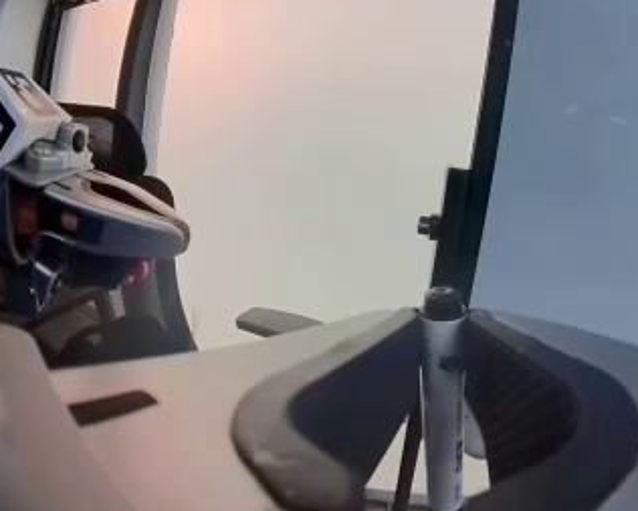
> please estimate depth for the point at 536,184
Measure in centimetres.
Approx. 20.9 centimeters
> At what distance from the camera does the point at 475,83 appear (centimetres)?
Approx. 74.8 centimeters
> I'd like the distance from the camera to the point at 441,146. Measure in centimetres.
Approx. 85.1 centimeters
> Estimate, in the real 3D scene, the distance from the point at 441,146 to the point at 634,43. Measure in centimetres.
Approx. 74.8 centimeters
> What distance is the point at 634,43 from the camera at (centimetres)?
Approx. 12.5 centimeters
